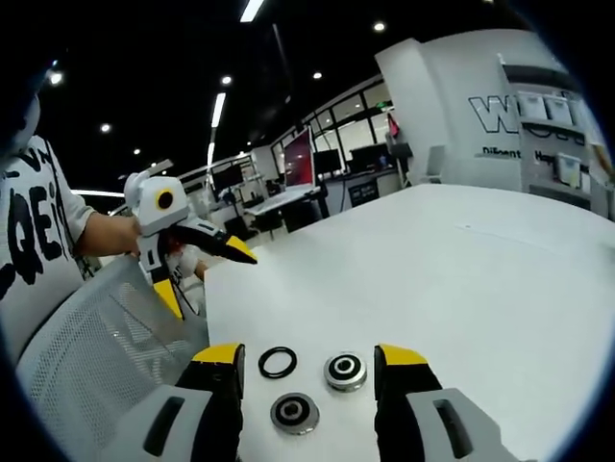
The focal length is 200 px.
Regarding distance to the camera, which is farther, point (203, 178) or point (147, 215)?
point (203, 178)

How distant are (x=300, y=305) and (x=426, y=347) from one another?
19.8 cm

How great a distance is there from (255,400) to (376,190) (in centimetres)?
233.4

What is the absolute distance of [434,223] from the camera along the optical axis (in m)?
0.469

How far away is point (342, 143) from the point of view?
3787 mm

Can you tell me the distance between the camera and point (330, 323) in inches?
10.13

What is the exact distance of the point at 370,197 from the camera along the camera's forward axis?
218.6 centimetres

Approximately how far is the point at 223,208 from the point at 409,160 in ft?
9.493

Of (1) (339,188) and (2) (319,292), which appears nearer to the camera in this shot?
(2) (319,292)

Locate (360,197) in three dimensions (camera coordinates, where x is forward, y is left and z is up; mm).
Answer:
(2145, -562, 529)

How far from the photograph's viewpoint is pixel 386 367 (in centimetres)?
7.8

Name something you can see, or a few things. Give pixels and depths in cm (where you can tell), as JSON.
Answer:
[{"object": "ring", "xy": [277, 362]}, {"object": "wheels", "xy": [293, 412], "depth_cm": 13.2}]

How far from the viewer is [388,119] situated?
2.021 metres

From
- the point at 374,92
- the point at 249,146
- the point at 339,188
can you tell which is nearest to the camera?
the point at 339,188

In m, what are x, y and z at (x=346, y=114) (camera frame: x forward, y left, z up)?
(3.322, -0.717, 2.574)

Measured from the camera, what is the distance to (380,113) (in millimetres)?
2779

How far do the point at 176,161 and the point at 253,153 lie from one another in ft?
6.123

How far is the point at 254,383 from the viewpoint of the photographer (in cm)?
18.7
